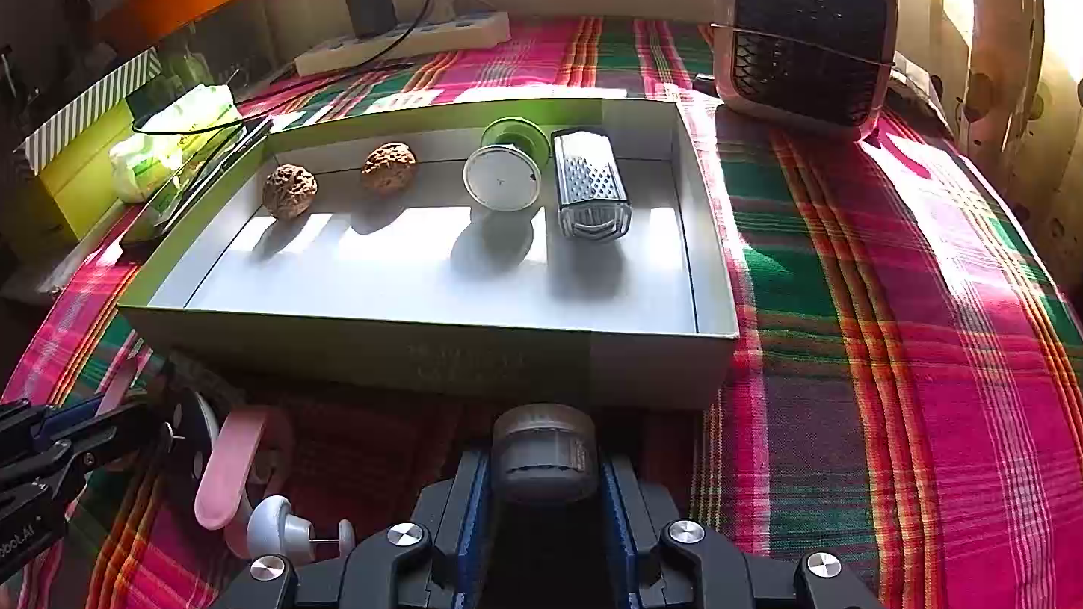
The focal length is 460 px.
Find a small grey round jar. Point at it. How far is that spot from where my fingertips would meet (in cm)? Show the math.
Where the fingertips would meet: at (542, 457), depth ≈ 12.9 cm
Small grey round jar: at (544, 454), depth ≈ 10.5 cm
Forward = object depth − fingertip depth = 10.5 − 12.9 = -2.4 cm
Right of the fingertips ≈ 0.0 cm
Down from the fingertips ≈ -0.8 cm
Straight-line distance = √(forward² + right² + down²) = √((-2.4)² + 0.0² + (-0.8)²) = 2.5 cm
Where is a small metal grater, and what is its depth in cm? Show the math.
Location: (591, 193)
Edge pixels: (557, 187), (622, 183)
Size in pixels = √((622 − 557)² + (187 − 183)²) = 65 px
Actual size ≈ 2.6 cm
Distance from the camera = focal length × actual size / size in pixels = 460 × 2.6 / 65 = 18.4 cm
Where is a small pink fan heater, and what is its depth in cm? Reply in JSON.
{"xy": [804, 32], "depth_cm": 19.2}
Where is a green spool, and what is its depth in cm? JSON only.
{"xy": [503, 178], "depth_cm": 18.8}
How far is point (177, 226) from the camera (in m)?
0.17
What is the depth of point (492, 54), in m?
0.38
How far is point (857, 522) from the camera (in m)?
0.10
